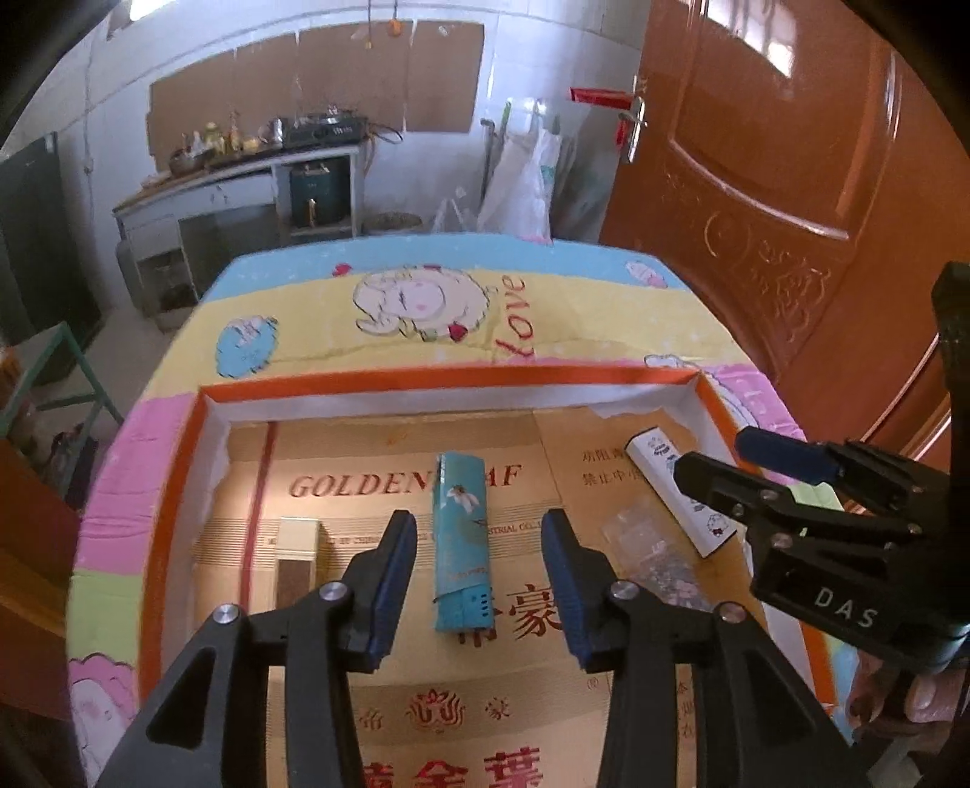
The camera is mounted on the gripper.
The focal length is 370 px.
The teal lighter at (462, 542) is roughly 2.2 cm across.
The camera is separated from the teal lighter at (462, 542) by 14.2 cm.
The distance of the shallow orange-rimmed box at (436, 377) from the teal lighter at (462, 542) is about 8.3 cm.
